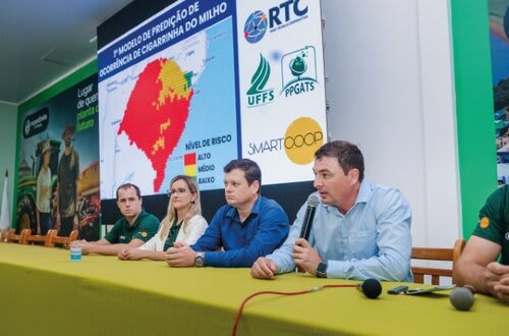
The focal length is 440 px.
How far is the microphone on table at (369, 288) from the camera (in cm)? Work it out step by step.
Opposite edges: (358, 287), (382, 288)
Physical size ~ 5.1 cm
Size in the image = sqrt((382 - 358)**2 + (288 - 287)**2) = 24 px
Depth = focal length * physical size / size in the image = 440 * 5.1 / 24 = 93.5 cm
